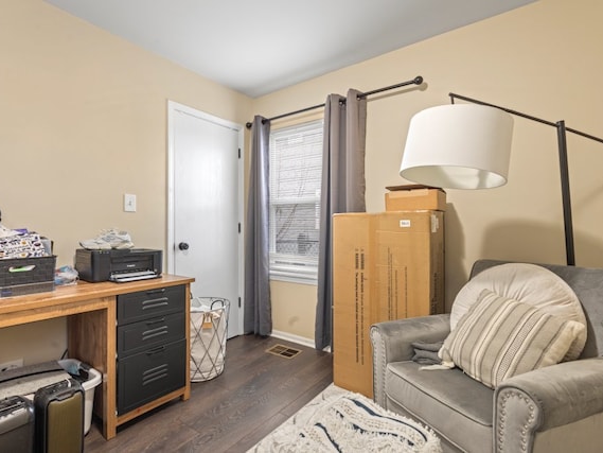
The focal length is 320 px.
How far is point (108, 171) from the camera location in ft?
7.32

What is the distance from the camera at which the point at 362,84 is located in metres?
2.66

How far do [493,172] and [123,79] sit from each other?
246 centimetres

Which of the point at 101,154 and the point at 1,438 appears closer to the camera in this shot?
the point at 1,438

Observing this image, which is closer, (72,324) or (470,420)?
(470,420)

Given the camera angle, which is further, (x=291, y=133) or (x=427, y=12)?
(x=291, y=133)

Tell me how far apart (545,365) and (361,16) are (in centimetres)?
215

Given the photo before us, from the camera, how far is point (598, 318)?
1379 millimetres

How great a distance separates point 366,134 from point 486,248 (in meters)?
1.26

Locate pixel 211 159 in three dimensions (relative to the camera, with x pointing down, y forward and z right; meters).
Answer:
(-0.62, 2.95, -0.84)

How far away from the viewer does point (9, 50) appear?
179 centimetres

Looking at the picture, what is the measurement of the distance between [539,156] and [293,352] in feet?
7.54

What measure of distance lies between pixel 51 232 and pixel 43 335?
0.62 meters

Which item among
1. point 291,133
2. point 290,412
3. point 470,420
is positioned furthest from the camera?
point 291,133

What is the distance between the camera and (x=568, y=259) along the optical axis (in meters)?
1.64

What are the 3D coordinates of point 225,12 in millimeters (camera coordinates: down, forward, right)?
(-1369, 2036, -490)

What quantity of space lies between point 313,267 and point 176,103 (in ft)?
6.04

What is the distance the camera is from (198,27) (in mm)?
2184

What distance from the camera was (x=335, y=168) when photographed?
264 centimetres

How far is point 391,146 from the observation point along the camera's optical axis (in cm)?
253

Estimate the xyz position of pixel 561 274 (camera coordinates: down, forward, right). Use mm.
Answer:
(235, 1596, 1279)

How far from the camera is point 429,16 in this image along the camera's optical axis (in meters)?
2.09

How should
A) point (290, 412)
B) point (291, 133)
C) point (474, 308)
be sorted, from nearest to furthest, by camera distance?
point (474, 308)
point (290, 412)
point (291, 133)
